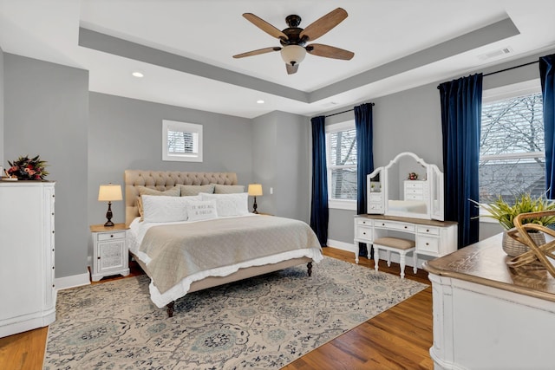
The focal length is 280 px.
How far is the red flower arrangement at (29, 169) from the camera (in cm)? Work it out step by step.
Opposite edges: (5, 171), (47, 171)
Physical span ≈ 38.5 cm
Apparent span = 47 − 5 = 42 px
Depth = focal length × physical span ÷ apparent span = 280 × 38.5 ÷ 42 = 256.7 cm
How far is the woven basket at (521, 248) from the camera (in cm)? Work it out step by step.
Opposite edges: (501, 239), (546, 242)
Physical span ≈ 22.3 cm
Apparent span = √((546 − 501)² + (242 − 239)²) = 45 px
Depth = focal length × physical span ÷ apparent span = 280 × 22.3 ÷ 45 = 138.8 cm
